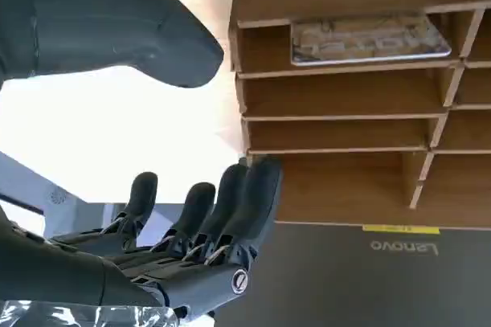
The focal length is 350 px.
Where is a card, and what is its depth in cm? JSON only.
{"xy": [369, 38], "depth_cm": 13.4}
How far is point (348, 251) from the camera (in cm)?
35.2
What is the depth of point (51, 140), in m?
0.470
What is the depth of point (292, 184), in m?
0.253
